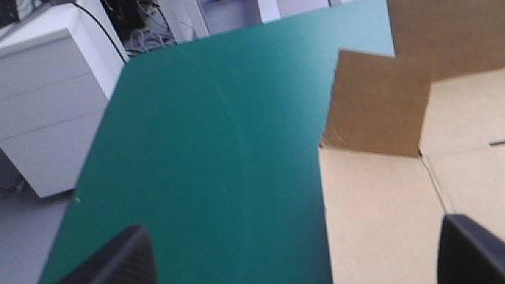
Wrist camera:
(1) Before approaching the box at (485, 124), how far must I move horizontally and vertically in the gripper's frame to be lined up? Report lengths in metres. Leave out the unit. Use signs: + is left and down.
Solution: [-0.188, 0.100]
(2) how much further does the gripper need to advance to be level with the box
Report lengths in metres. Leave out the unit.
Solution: 0.351
